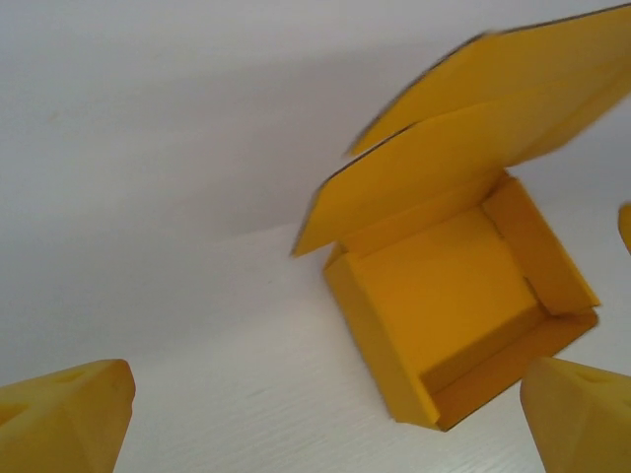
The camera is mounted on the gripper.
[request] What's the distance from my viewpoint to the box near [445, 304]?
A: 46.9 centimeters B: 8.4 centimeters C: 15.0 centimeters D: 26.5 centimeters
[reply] D
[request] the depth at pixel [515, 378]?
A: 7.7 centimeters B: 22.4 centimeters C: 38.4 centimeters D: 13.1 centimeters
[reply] B
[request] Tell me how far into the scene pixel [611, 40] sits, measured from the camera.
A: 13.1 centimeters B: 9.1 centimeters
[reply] A
